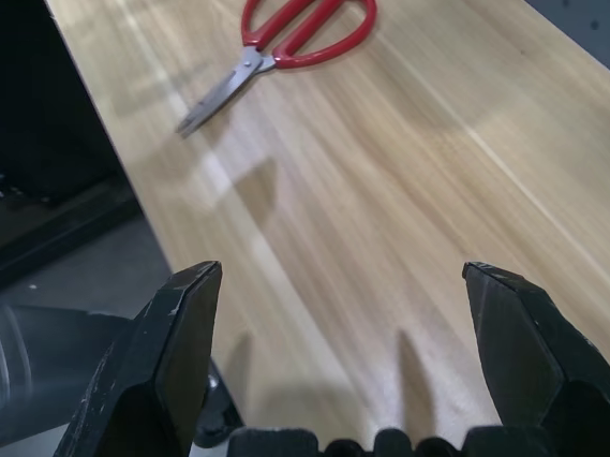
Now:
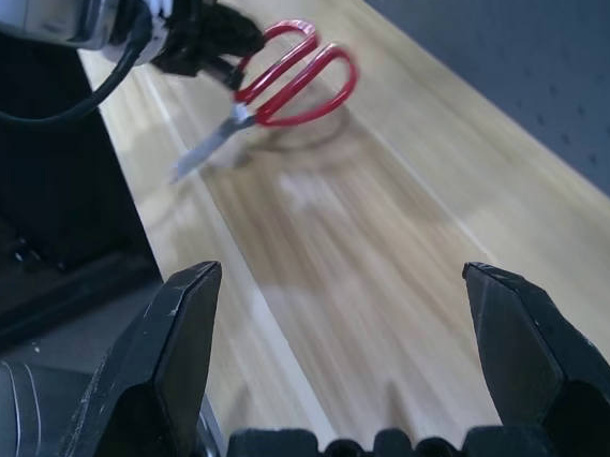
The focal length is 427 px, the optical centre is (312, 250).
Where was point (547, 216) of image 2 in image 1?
[569, 119]
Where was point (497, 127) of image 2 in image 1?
[515, 16]
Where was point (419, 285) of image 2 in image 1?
[427, 203]
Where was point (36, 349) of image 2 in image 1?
[32, 286]
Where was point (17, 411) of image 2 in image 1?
[7, 354]
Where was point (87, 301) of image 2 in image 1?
[77, 237]
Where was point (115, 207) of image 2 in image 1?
[93, 135]
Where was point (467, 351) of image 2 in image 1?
hidden
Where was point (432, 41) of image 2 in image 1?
out of view
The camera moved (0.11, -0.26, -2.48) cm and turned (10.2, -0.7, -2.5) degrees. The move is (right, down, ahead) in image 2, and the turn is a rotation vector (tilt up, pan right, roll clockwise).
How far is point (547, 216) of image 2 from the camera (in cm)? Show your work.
Match in image 1: (569, 119)
Lens distortion: small
With the camera's turn undone = (569, 119) rotated by (-10.2, 0.7, 2.5) degrees = (571, 209)
Disparity in x = 571 - 547 = 24 px
Pixels from centre = 571 - 312 = 259 px
Depth = (focal length * move right - pixels from centre * move ahead) / disparity = (427 * 0.11 - 259 * (-2.48)) / 24 = (46.97 - (-642.32)) / 24 = 689.29 / 24 = 28.7 cm
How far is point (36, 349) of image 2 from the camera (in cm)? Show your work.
Match in image 1: (32, 286)
Lens distortion: small
With the camera's turn undone = (32, 286) rotated by (-10.2, 0.7, 2.5) degrees = (28, 351)
Disparity in x = 28 - 36 = -8 px, too small to triangulate
Depth by eye ≈ 89.7 cm
